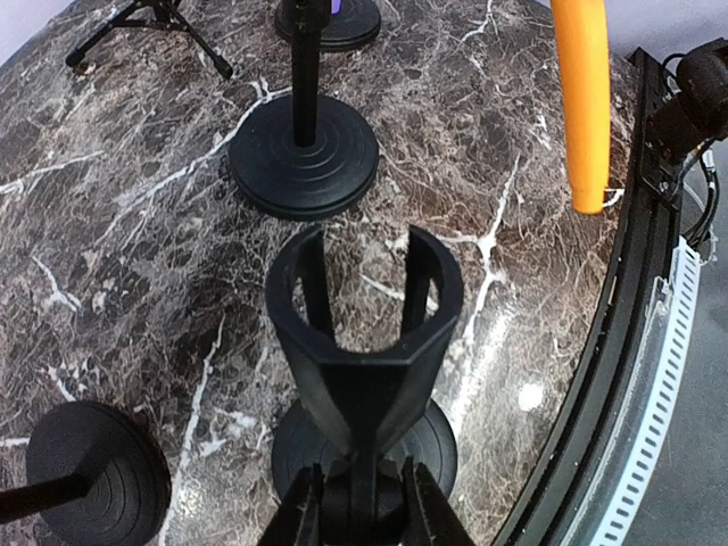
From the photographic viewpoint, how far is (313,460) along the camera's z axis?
21.2cm

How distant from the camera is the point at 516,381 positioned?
0.837 feet

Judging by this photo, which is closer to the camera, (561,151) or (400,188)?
(400,188)

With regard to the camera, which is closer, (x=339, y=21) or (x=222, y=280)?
(x=222, y=280)

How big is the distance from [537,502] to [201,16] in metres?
0.543

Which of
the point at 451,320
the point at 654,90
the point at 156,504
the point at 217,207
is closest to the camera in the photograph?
the point at 451,320

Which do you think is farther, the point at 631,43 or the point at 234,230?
the point at 631,43

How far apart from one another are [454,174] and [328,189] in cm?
10.7

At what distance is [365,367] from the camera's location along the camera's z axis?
66mm

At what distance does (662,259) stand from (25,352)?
56.8 cm

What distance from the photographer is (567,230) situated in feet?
0.979

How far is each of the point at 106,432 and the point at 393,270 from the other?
0.735 feet

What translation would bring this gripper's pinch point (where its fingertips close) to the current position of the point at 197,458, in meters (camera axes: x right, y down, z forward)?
(-0.103, 0.065, 0.126)

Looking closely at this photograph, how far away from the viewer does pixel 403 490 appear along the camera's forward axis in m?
0.079

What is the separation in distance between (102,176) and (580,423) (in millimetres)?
427

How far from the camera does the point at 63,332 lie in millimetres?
229

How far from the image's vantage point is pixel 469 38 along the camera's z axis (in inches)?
14.23

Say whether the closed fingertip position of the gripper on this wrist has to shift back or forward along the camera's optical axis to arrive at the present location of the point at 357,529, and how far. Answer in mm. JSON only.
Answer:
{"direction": "back", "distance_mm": 24}

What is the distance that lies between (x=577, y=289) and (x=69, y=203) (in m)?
0.422

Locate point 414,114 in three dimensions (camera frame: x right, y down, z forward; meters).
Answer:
(0.052, -0.138, 0.316)

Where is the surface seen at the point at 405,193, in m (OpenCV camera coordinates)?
(0.039, -0.061, 0.290)

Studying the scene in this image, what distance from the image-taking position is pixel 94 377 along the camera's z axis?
0.224 m

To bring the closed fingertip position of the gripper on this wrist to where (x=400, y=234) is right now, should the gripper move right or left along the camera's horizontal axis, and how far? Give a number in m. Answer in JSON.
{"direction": "right", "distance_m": 0.031}

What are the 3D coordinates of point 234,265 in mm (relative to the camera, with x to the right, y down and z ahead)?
(-82, -6, 259)

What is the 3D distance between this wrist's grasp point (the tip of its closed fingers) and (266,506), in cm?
16.4

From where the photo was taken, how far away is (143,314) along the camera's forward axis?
241mm

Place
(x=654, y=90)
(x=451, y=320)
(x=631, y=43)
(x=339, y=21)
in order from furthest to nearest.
(x=631, y=43), (x=654, y=90), (x=339, y=21), (x=451, y=320)
